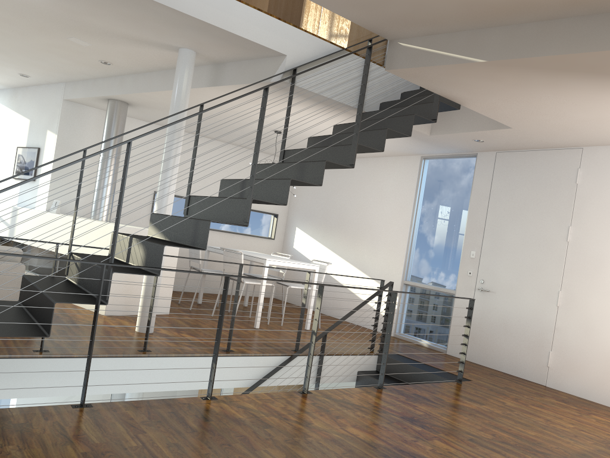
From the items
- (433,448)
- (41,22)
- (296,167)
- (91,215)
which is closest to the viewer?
(433,448)

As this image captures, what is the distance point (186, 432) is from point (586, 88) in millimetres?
3129

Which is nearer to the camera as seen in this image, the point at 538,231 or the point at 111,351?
the point at 111,351

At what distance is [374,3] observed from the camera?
3097 millimetres

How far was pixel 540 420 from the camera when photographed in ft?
11.8

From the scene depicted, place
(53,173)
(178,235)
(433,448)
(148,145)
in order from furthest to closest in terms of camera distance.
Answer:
(148,145)
(53,173)
(178,235)
(433,448)

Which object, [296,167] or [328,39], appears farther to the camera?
[328,39]

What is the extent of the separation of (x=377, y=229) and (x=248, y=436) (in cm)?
454

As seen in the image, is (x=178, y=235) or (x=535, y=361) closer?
(x=178, y=235)

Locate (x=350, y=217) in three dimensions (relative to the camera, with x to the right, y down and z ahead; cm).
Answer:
(62, -34, 720)

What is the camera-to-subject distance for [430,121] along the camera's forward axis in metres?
3.96

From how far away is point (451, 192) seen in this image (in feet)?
19.6

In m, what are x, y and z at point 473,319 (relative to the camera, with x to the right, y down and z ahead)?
(1.75, 0.80, 5.48)

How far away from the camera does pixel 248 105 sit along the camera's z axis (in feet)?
17.0

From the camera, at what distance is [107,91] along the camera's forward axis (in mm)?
5747

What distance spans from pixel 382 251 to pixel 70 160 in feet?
13.1

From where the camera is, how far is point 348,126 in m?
4.39

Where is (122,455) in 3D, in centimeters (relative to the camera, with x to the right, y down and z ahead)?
(-73, 85, 213)

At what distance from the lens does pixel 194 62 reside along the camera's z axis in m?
4.48

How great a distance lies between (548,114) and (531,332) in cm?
207

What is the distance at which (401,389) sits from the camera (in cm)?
389

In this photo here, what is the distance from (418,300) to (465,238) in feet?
3.22

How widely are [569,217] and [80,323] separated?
14.4 ft
